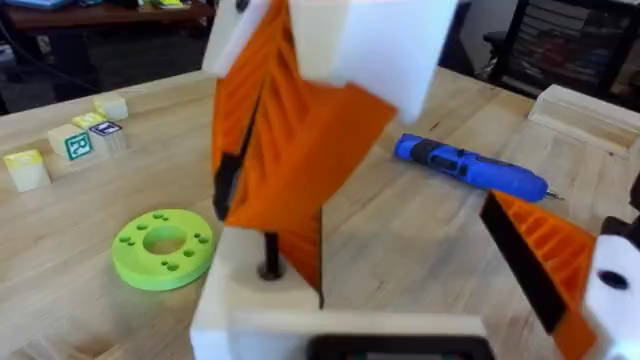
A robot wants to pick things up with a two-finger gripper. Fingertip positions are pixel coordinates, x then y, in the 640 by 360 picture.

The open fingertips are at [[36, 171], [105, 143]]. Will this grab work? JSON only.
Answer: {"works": false, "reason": "finger_hits_object"}

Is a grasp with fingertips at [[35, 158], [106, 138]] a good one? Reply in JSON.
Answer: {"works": false, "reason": "finger_hits_object"}

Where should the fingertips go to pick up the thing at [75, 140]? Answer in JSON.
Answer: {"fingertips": [[95, 154], [130, 142]]}

